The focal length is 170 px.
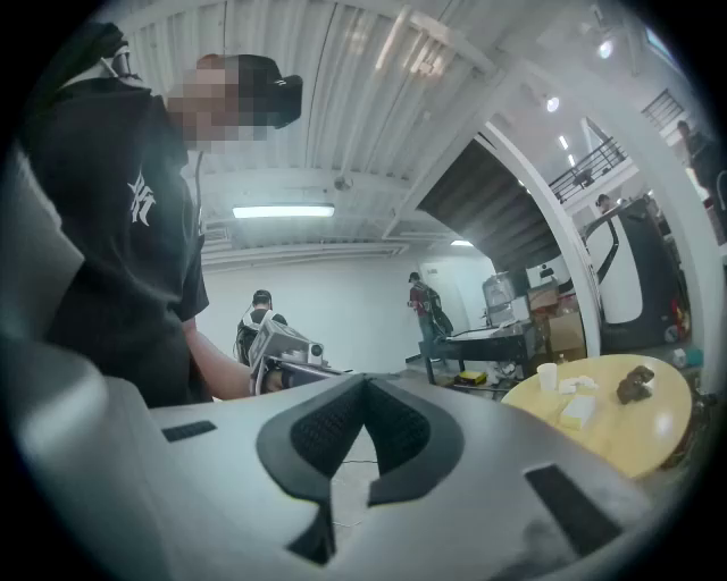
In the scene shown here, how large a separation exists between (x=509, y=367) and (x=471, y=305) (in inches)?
127.66

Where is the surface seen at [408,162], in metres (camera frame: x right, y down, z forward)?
(0.571, -1.559, 1.846)

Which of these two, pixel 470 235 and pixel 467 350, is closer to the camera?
pixel 467 350

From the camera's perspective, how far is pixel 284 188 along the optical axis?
1835 mm

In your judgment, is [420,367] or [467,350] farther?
[420,367]

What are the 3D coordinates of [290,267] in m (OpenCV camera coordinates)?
(-1.321, -0.367, 3.000)

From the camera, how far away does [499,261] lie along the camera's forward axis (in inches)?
106.93

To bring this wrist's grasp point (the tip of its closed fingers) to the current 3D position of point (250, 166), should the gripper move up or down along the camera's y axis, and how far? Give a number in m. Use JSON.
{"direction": "up", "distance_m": 1.353}

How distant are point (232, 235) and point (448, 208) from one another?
11.136ft

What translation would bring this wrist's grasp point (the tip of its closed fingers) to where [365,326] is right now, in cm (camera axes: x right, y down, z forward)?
(5.3, 65.2, 296.1)

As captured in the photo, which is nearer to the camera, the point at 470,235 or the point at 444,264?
the point at 470,235

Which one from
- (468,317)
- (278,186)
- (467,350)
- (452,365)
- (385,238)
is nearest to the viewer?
(467,350)

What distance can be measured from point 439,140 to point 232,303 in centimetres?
372.9

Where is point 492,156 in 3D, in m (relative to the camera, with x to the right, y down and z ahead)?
(1.571, -1.594, 1.484)

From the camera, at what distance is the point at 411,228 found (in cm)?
316.0

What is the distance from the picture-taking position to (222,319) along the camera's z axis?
2387 millimetres

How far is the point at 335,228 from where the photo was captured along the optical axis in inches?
114.72

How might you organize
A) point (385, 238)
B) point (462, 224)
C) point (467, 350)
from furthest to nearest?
point (385, 238), point (462, 224), point (467, 350)

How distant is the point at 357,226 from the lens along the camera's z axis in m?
3.011

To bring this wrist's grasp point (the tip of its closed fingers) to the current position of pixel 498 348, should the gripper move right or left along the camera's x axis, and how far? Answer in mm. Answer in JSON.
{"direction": "right", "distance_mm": 800}

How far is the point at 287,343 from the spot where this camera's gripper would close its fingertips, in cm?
14.2

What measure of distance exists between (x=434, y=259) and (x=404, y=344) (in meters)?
2.225

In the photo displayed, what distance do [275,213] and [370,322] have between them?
2.317 m

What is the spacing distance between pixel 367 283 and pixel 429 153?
7.733 feet

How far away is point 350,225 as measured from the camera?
115.33 inches

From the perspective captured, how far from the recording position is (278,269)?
115.21 inches

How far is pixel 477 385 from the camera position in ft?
4.082
